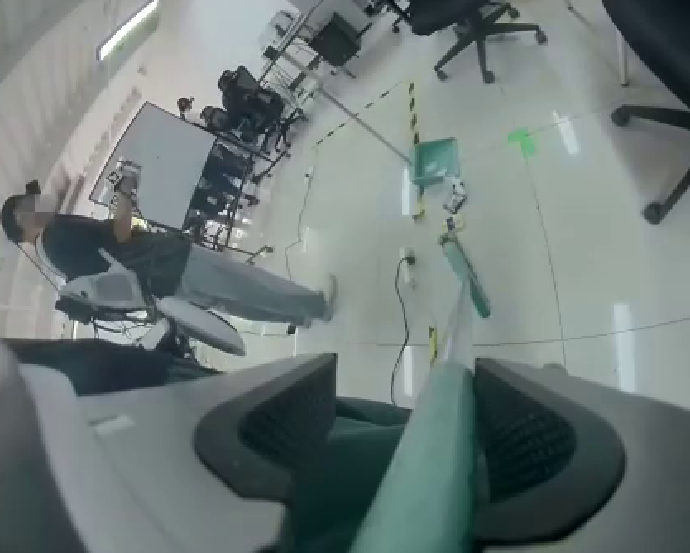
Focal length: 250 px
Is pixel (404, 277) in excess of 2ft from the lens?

yes

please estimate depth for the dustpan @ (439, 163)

3.5ft

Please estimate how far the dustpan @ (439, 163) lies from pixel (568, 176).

2.0ft

